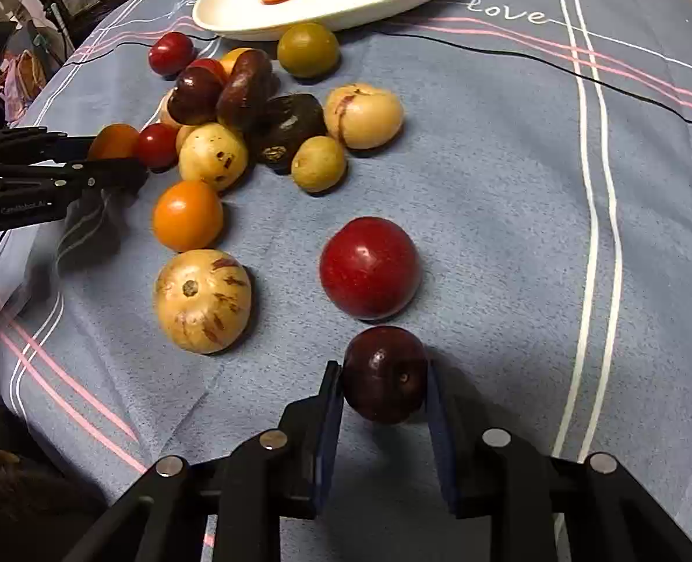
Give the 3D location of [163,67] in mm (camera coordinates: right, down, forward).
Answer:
(-162, -181, 239)

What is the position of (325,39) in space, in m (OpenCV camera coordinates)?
(-0.017, -0.150, 0.186)

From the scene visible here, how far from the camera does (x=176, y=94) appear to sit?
6.08 inches

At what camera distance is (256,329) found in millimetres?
156

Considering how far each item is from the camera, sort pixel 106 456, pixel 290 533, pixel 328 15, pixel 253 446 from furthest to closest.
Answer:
pixel 328 15 → pixel 106 456 → pixel 290 533 → pixel 253 446

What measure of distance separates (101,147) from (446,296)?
0.227 meters

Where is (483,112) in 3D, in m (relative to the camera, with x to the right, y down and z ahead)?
(0.073, -0.093, 0.171)

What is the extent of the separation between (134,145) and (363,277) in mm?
185

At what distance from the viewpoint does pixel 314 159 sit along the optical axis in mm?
160

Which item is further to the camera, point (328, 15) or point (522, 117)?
point (328, 15)

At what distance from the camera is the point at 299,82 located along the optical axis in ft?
0.687

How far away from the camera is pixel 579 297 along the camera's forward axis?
0.129 m

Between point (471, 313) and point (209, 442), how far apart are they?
12.7 cm

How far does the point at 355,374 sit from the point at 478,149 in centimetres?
12.6

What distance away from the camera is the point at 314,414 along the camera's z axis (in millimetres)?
88

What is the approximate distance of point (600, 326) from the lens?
12.2cm

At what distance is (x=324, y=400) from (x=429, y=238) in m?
0.089

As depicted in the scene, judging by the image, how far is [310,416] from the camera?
0.088m

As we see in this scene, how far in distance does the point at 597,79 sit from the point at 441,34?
11.2 centimetres

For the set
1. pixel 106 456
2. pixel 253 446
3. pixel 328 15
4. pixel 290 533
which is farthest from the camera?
pixel 328 15

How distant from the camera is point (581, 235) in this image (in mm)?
136

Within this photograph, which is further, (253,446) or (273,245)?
(273,245)

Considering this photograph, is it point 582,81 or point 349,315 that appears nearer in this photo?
point 349,315
